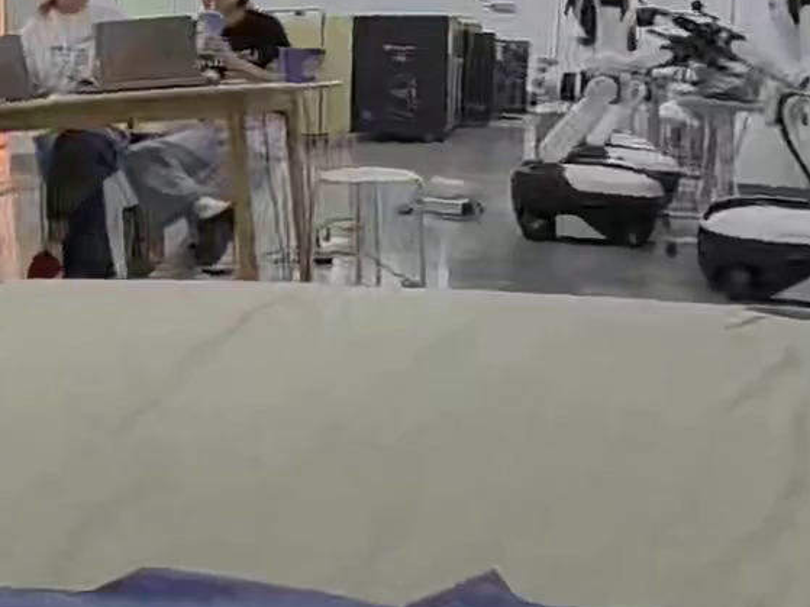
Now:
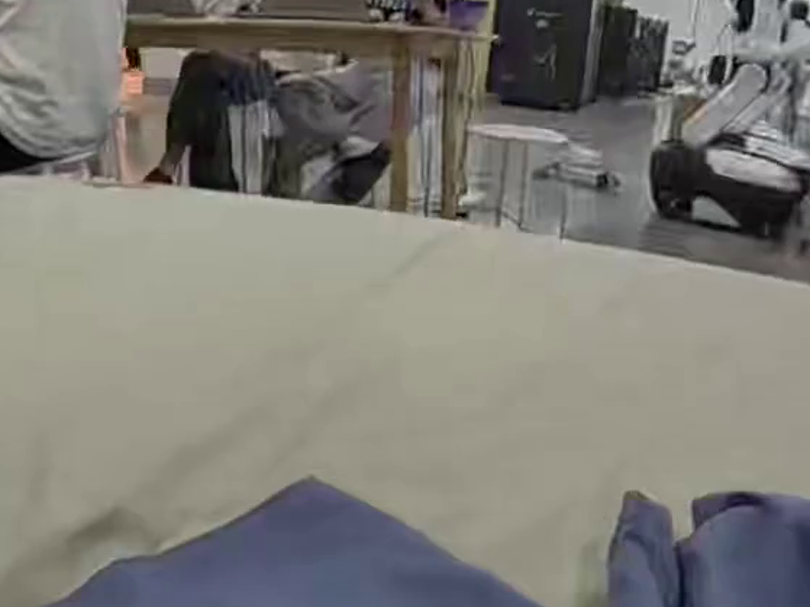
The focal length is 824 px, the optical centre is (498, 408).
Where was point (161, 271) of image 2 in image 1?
out of view
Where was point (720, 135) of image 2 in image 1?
[578, 150]
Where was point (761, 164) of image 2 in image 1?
[621, 174]
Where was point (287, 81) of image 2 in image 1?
[139, 150]
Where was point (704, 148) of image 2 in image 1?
[562, 165]
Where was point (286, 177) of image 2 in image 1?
[148, 244]
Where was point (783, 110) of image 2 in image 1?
[645, 117]
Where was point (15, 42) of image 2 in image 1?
out of view
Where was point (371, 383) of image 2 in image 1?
[175, 463]
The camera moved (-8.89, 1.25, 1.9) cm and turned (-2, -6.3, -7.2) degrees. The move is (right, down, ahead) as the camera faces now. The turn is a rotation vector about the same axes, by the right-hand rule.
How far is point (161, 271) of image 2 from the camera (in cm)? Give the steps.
In image 1: out of view, so can't triangulate
Depth: about 81.0 cm
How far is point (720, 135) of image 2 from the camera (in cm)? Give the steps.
In image 1: (578, 150)
Lens distortion: too large to triangulate
Depth: about 366.6 cm
